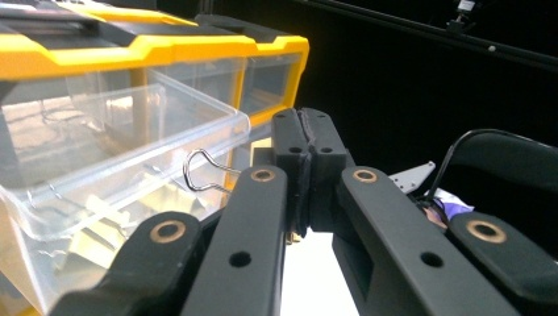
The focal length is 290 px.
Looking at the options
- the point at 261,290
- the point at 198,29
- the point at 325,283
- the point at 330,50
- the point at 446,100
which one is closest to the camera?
the point at 261,290

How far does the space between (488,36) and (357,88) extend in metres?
0.51

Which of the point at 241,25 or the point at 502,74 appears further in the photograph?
the point at 502,74

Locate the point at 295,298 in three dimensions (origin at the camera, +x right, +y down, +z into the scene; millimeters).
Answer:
(25, 199, 402)

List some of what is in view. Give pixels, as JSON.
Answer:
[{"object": "pulled-out clear drawer", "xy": [112, 163]}, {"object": "wire clip", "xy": [204, 173]}]

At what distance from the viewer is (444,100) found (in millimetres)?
1158

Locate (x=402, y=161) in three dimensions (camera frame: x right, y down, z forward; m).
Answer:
(0.577, 0.018, 1.317)

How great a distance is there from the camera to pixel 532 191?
1.05 meters

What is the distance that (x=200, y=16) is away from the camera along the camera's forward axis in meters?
0.41

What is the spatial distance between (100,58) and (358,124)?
128.7 cm

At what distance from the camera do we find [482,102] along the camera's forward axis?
1.09 metres

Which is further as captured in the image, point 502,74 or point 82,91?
point 502,74

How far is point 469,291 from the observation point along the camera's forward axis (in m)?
0.05

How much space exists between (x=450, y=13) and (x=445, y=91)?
288mm

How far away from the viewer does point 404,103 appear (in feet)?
4.05

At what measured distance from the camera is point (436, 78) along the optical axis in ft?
3.75

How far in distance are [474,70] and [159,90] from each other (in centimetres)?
123.8

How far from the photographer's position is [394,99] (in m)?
1.25
